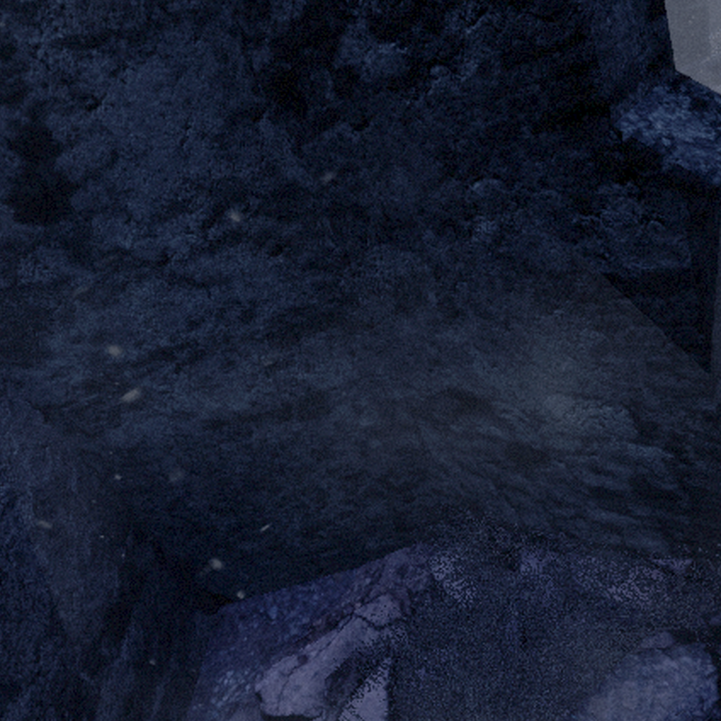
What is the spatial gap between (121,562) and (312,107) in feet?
9.25

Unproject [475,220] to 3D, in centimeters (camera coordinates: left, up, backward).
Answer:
(-44, 53, -206)

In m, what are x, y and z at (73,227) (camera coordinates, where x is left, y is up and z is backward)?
(1.37, 0.64, -2.79)

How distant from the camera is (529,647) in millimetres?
2452

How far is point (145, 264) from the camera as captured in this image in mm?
2854

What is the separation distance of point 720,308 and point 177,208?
238cm

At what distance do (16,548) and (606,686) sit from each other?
281 cm

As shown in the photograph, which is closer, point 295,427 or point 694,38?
point 295,427

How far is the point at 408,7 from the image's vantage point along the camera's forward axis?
5.85 ft

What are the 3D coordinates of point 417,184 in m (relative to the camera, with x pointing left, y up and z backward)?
(-0.23, 0.68, -2.14)

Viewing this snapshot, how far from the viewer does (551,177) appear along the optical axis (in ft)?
5.85

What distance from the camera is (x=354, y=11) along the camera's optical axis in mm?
1909

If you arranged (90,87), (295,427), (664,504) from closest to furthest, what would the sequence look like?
(664,504)
(90,87)
(295,427)

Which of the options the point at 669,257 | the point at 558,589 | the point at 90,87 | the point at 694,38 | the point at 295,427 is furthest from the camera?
the point at 694,38

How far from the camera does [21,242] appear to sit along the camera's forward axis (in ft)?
9.31

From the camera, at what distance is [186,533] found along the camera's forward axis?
12.3 ft

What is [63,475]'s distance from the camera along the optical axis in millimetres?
3267

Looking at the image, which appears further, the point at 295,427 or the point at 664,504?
the point at 295,427

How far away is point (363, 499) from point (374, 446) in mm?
436

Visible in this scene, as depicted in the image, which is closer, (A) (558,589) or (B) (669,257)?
(B) (669,257)

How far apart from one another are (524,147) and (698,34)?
39.4ft

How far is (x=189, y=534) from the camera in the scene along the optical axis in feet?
12.3

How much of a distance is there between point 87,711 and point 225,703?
83 cm
